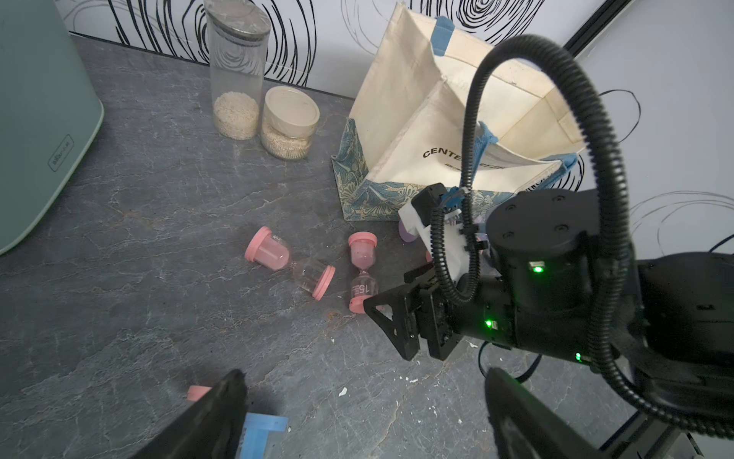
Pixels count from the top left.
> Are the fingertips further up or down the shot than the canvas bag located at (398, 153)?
Down
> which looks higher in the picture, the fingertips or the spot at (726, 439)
The fingertips
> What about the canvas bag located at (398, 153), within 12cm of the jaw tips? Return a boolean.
False
